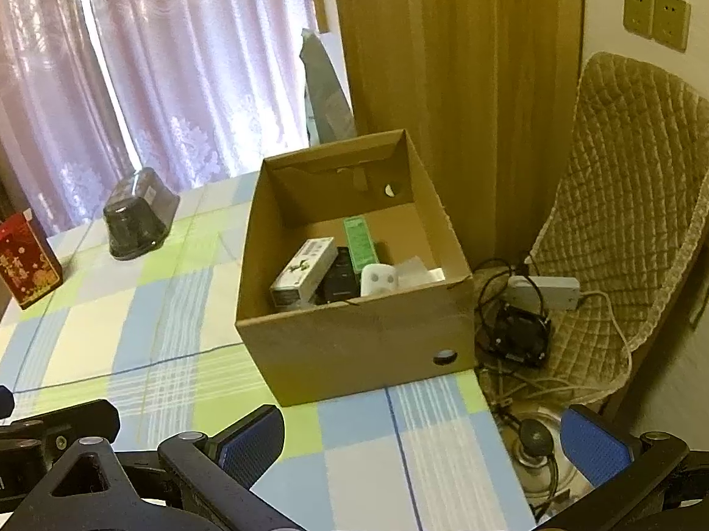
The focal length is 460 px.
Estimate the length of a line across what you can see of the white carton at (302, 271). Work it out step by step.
True size ≈ 4.5 cm
Opposite edges: (287, 264), (321, 281)
Size in pixels = √((321 − 287)² + (281 − 264)²) = 38 px
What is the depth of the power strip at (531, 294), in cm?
99.3
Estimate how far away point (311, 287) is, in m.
0.509
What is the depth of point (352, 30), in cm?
71.4
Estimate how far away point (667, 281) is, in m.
0.651
